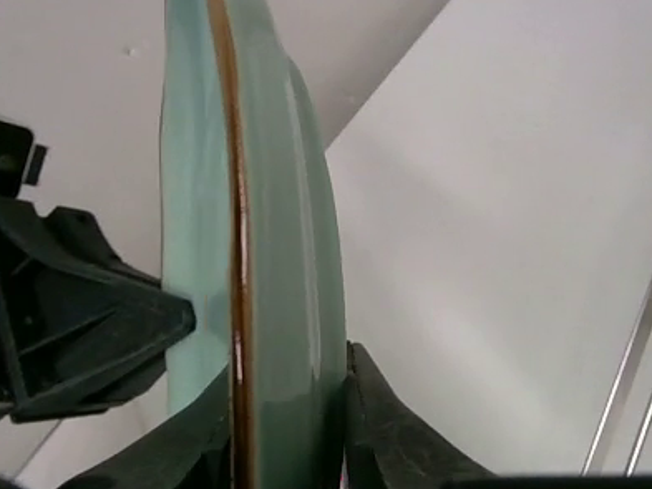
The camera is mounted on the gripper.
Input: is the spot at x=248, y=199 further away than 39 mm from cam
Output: Yes.
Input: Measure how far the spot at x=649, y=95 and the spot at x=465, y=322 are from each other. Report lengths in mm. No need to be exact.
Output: ~179 mm.
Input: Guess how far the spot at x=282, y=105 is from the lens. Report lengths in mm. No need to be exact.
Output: ~109 mm.
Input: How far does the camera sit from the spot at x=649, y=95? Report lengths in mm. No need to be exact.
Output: ~400 mm.
